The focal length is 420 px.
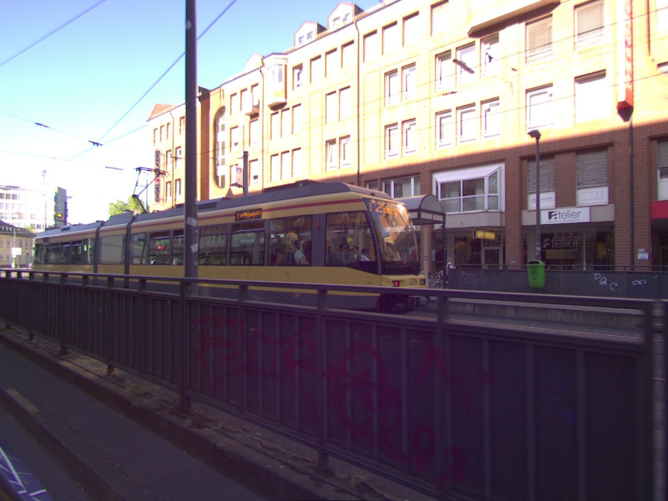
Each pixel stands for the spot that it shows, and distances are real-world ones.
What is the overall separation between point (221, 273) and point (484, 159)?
50.4ft

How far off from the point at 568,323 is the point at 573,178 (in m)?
12.8

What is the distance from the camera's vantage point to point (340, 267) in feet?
32.0

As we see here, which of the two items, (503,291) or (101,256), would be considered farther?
(101,256)

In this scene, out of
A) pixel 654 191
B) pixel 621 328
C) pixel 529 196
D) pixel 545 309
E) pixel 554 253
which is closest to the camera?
pixel 621 328

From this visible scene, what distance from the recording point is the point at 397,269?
970cm

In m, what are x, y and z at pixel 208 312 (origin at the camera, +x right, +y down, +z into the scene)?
(-3.48, 1.67, 11.54)

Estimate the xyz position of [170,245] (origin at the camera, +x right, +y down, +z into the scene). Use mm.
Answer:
(-5858, -173, 14887)

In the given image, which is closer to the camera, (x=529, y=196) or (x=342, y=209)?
(x=342, y=209)

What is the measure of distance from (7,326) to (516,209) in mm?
20161

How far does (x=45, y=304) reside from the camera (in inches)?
209

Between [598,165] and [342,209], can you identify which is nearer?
[342,209]

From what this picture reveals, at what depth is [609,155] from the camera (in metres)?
18.3

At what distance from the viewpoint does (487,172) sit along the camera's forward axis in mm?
21283

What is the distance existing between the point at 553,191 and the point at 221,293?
1629 cm

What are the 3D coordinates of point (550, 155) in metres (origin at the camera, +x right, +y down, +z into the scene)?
(10.44, -4.43, 20.03)

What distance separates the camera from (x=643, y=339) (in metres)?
7.45

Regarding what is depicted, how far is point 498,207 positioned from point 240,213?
14.2 metres

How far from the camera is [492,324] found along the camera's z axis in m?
9.18

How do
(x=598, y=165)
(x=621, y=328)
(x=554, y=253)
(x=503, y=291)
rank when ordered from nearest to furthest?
(x=621, y=328) → (x=503, y=291) → (x=598, y=165) → (x=554, y=253)

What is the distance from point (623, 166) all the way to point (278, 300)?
16.1 meters

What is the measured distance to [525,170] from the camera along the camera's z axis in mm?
20647

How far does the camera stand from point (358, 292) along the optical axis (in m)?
9.50
